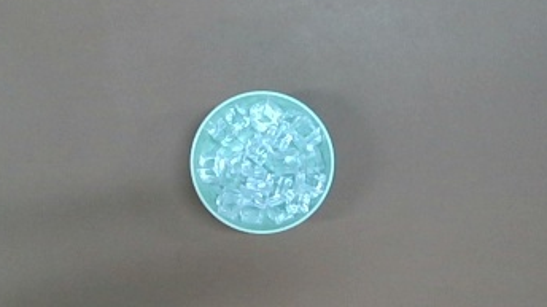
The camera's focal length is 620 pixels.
**Question:** Could you estimate how far the pale green bowl at pixel (204,145) is from the camera?
**Answer:** 580 mm

**Question:** Let me know whether the pale green bowl at pixel (204,145) exceeds 100 mm in width. Return a boolean.
**Answer:** true

